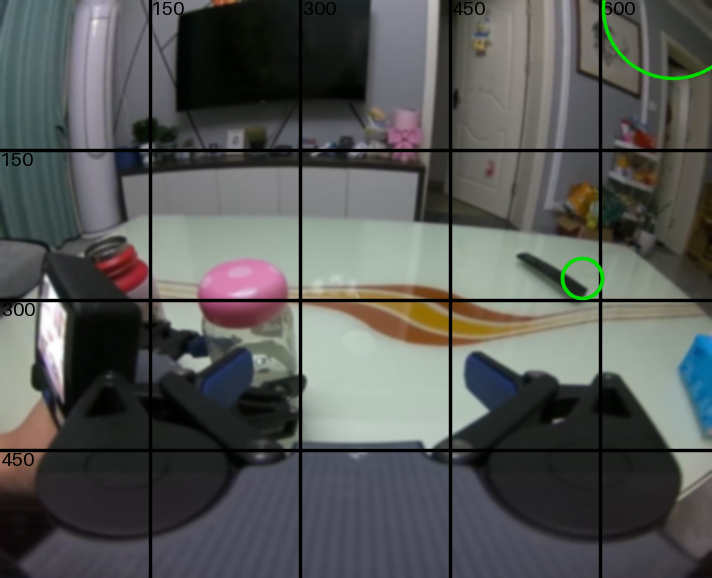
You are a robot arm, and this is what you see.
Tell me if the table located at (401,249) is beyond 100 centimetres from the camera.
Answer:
Nope.
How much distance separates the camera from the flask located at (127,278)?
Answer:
Roughly 22.4 centimetres.
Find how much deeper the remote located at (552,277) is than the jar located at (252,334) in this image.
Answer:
Roughly 30.0 centimetres.
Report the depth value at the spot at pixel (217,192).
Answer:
Roughly 176.3 centimetres.
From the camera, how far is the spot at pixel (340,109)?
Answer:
Roughly 185.8 centimetres.
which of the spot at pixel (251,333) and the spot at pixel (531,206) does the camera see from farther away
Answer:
The spot at pixel (531,206).
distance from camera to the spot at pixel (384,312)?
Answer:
Roughly 42.1 centimetres.
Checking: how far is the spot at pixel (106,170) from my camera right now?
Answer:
Roughly 168.3 centimetres.
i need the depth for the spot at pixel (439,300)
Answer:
Roughly 44.9 centimetres.
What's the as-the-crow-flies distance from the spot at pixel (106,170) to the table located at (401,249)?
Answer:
Roughly 222.7 centimetres.
